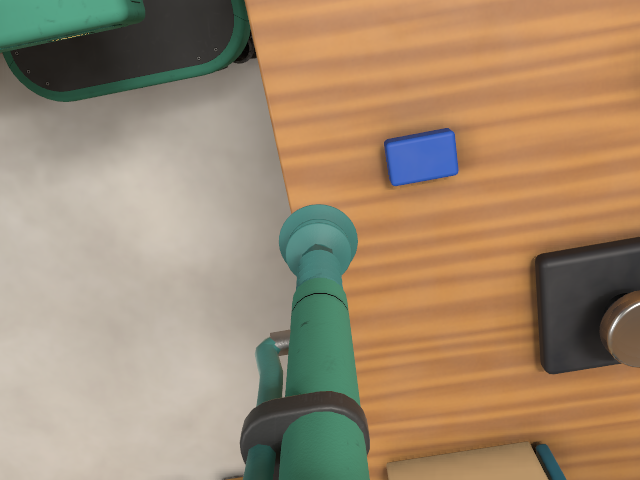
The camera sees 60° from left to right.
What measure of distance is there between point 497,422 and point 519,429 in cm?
2.7

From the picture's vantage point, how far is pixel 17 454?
1.781 meters

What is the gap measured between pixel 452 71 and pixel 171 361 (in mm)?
1405

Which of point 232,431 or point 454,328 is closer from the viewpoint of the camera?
point 454,328

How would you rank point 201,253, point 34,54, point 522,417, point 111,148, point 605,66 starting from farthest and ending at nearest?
point 201,253
point 111,148
point 34,54
point 522,417
point 605,66

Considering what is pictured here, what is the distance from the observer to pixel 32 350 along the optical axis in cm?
164.4

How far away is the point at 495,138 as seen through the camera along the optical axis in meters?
0.496

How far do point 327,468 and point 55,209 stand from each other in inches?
61.64

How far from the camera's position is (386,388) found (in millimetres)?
590

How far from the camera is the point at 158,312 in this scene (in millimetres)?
1601

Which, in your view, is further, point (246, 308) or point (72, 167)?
point (246, 308)

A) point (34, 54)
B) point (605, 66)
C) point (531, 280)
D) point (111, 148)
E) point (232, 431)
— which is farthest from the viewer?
point (232, 431)

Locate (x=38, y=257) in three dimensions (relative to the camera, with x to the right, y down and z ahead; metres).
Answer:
(-0.780, 0.049, 1.539)

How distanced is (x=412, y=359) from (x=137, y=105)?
109.0 cm

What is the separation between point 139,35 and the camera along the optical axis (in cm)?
109.0

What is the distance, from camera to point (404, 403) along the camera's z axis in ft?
1.957

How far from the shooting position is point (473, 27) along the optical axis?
0.463 m

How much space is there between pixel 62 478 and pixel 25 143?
1104 mm

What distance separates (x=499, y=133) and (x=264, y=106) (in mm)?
980

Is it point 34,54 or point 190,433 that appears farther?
point 190,433

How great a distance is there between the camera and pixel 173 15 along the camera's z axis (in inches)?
42.43

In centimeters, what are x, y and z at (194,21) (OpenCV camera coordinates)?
(-24.5, -42.6, 108.2)

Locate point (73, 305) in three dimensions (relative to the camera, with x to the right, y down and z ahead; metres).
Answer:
(-0.707, 0.188, 1.592)
